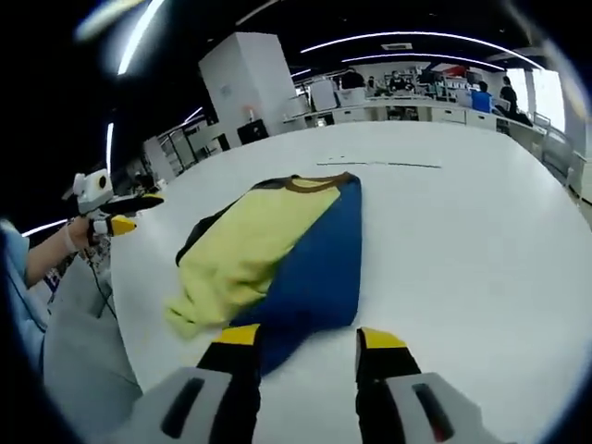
the surface at <422, 231> observed depth - 0.203 m
depth at the surface at <299, 216> - 0.288 m
deeper of the surface at <203, 344> and the surface at <247, 124> - The surface at <247, 124>
estimated depth of the surface at <286, 392> - 0.115 m
the surface at <176, 284> z-depth - 0.252 m
the surface at <287, 119> distance from viewpoint - 2.285 m
estimated 3D distance, the surface at <176, 284> to the surface at <287, 119> - 2.620 m
